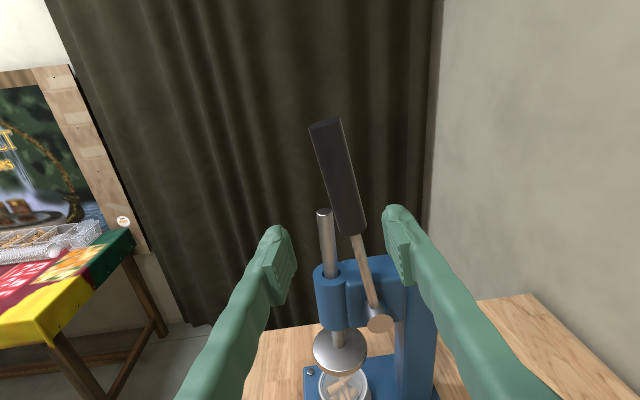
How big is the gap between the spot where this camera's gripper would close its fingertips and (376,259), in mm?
156

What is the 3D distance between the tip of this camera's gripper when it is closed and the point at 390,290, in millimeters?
148

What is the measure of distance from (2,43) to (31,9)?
0.618 feet

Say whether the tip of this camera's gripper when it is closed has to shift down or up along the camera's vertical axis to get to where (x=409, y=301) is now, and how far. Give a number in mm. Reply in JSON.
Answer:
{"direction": "down", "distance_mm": 83}

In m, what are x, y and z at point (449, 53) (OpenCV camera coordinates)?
(0.334, -0.378, 0.732)

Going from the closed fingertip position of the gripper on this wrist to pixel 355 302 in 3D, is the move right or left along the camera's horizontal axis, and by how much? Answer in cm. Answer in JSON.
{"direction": "right", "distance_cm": 2.6}

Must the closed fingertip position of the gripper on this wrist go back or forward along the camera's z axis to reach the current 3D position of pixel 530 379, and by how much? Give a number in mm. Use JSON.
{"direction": "back", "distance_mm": 108}

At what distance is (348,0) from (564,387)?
925 millimetres

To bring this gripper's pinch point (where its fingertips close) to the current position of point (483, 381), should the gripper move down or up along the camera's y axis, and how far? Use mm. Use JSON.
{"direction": "down", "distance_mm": 20}

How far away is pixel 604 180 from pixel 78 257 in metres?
1.670

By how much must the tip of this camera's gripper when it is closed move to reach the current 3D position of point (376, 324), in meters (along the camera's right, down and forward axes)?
(0.044, 0.096, 0.101)

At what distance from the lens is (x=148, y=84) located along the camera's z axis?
42.20 inches

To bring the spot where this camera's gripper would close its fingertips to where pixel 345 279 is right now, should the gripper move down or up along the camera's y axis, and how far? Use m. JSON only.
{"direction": "down", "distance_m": 0.057}

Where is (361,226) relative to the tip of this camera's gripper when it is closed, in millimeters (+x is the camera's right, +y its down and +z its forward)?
(23, -3, 55)

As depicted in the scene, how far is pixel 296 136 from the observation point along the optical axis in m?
0.980

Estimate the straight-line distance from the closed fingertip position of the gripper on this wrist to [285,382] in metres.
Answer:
0.381

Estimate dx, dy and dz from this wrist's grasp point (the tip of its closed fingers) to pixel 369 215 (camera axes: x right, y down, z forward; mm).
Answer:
(176, 34, 899)

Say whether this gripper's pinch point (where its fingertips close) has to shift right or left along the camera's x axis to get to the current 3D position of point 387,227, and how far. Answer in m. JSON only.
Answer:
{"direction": "right", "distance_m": 0.026}

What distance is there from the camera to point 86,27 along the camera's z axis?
1041 millimetres

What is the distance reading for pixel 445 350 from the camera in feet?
1.521
